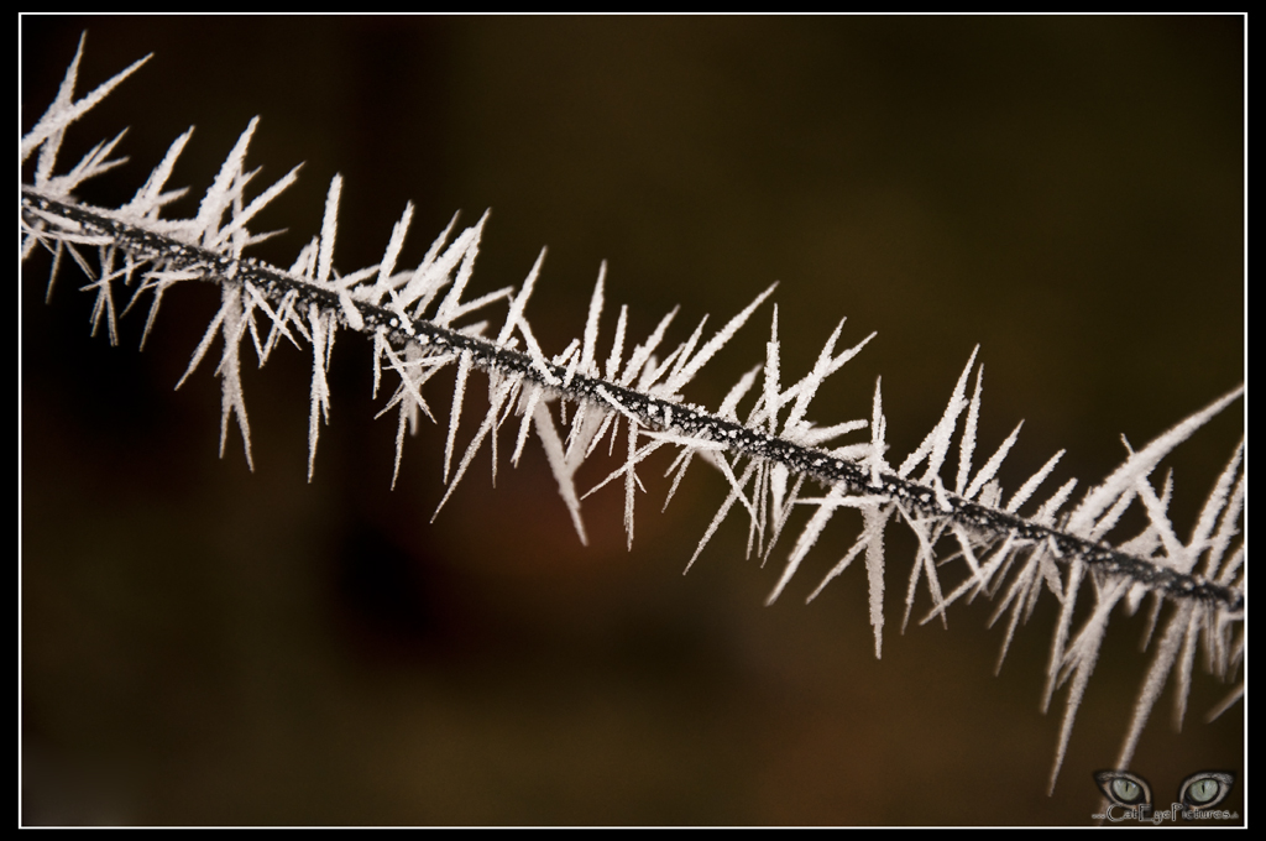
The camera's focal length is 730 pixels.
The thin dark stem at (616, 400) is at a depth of 2.2 in.
